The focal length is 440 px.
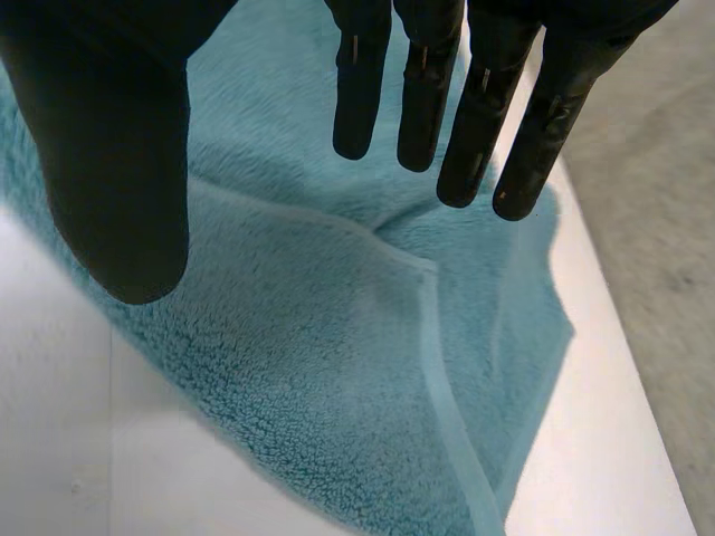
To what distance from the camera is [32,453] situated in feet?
0.42

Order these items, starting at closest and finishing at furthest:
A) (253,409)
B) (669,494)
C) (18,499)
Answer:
1. (18,499)
2. (253,409)
3. (669,494)

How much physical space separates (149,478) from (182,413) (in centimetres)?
2.3

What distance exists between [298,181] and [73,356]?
127 mm

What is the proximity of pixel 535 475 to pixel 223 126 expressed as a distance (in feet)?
0.92

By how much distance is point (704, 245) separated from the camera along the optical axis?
0.47m

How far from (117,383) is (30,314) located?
35mm

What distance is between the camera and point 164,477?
5.79 inches

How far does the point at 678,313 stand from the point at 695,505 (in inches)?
7.77

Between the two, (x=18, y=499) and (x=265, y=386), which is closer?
(x=18, y=499)

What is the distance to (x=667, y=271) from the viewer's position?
0.49 m

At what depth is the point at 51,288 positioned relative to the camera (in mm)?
146

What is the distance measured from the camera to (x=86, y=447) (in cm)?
13.6

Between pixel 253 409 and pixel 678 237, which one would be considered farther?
pixel 678 237

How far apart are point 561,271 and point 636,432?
174mm

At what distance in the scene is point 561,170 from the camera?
0.57 meters

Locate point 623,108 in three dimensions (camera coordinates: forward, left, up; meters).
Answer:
(0.540, -0.335, 0.193)

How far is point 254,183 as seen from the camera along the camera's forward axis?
0.21m

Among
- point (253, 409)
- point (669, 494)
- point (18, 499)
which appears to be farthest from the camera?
point (669, 494)

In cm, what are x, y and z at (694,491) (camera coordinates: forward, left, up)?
(45.4, -35.4, -23.7)

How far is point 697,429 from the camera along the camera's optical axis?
0.46m

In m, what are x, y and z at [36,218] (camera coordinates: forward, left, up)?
(0.148, 0.108, 0.016)
